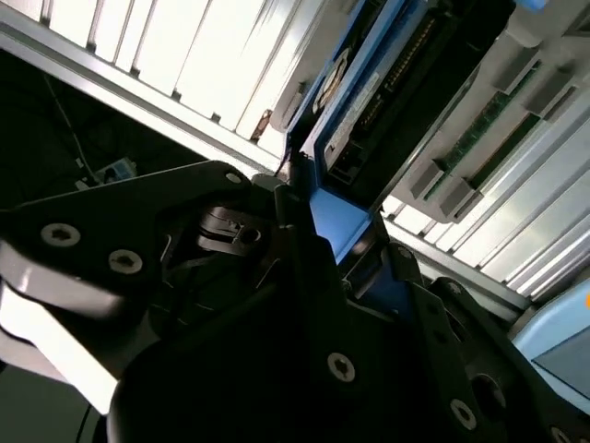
(1) At what distance from the camera does the disk at pixel (387, 88) appear? No need to be exact.
Solution: The disk at pixel (387, 88) sits about 12 cm away.
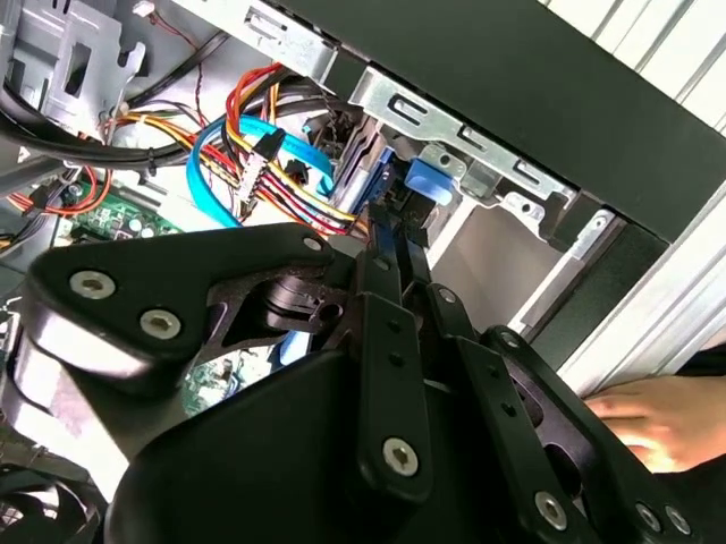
(2) At what distance from the camera does the disk at pixel (428, 183) appear? No need to be exact.
Solution: The disk at pixel (428, 183) sits about 15 cm away.
